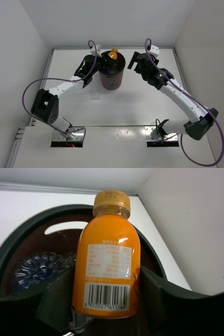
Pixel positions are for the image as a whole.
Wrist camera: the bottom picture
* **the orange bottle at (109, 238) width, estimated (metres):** 0.059
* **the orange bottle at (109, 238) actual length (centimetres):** 12.0
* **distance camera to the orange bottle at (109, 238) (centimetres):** 11.5
